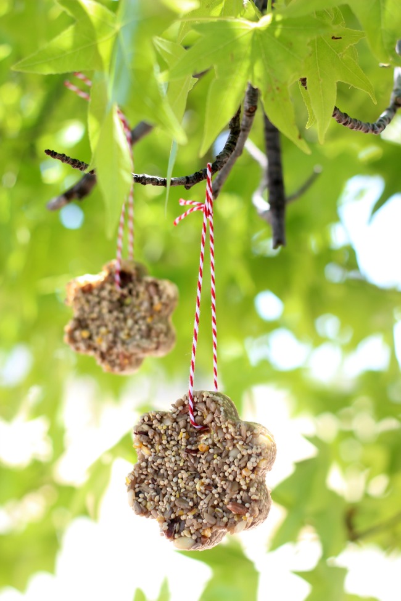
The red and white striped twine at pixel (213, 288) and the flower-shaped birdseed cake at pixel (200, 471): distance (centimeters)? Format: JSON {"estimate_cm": 10.0}
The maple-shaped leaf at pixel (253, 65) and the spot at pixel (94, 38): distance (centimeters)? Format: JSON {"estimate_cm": 7.6}
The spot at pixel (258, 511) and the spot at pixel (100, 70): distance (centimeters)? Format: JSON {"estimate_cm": 23.7}
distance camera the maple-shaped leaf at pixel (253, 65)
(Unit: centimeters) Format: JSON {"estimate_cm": 44.2}
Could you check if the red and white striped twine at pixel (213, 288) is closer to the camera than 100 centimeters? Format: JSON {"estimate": true}
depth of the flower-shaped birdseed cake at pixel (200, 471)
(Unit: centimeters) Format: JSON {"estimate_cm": 50.0}
